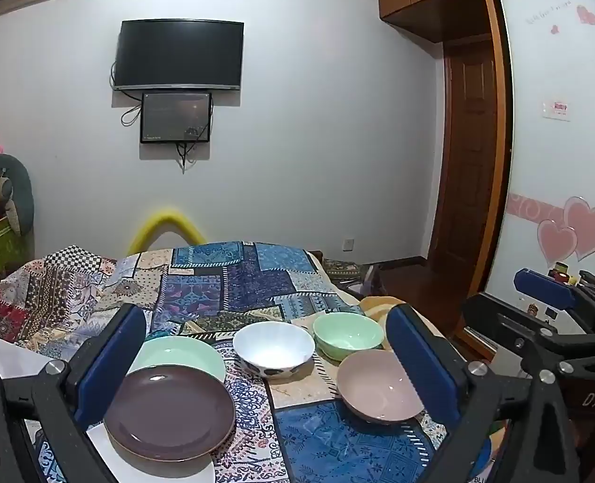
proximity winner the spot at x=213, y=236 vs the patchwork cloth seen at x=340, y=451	The patchwork cloth seen at x=340, y=451
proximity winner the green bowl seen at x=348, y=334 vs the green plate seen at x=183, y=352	The green plate
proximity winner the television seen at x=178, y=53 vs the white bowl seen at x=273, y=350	The white bowl
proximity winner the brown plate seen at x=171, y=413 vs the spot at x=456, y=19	The brown plate seen at x=171, y=413
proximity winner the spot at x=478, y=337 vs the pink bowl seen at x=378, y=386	The pink bowl seen at x=378, y=386
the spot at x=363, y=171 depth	1941 mm
